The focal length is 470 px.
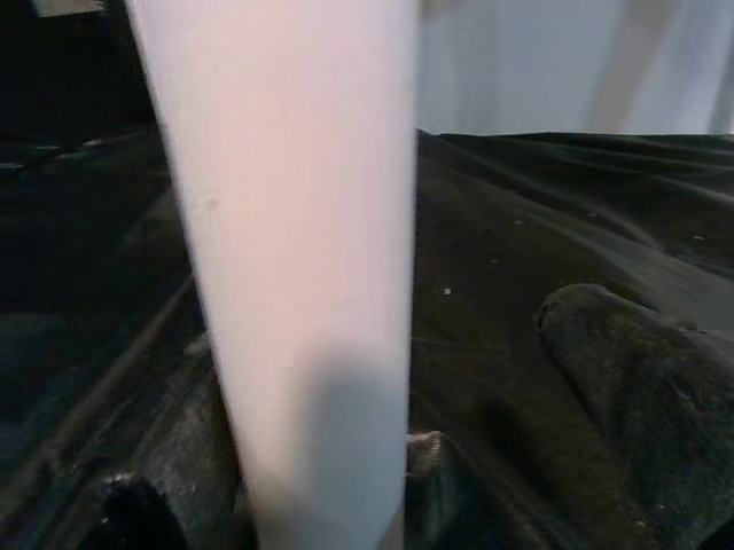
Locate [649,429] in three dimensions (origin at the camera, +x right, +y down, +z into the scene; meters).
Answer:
(0.042, 0.023, 0.070)

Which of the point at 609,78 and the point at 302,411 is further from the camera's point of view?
the point at 609,78

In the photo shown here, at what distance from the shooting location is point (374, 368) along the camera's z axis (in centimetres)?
6.7

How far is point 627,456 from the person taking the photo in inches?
2.89

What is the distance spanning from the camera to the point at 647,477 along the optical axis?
2.73 inches

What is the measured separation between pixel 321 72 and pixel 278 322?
31 mm

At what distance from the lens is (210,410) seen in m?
0.065

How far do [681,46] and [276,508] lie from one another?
65.5 centimetres

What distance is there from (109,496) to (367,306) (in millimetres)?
39

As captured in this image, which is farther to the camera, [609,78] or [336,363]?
[609,78]

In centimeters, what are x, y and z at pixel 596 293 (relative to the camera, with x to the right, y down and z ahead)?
(4.4, 0.4, 9.0)

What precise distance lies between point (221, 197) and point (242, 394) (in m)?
0.028

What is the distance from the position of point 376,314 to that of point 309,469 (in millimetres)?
24

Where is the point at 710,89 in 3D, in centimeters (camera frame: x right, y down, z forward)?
(40.6, -22.0, 55.3)

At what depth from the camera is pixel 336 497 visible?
70mm

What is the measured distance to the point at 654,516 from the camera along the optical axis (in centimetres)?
6.7

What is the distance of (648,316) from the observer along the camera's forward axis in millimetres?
77

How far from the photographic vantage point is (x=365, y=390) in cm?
6.6

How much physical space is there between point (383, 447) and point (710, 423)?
44 millimetres

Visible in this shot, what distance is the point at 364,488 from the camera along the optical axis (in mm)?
72

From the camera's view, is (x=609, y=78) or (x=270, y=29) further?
(x=609, y=78)
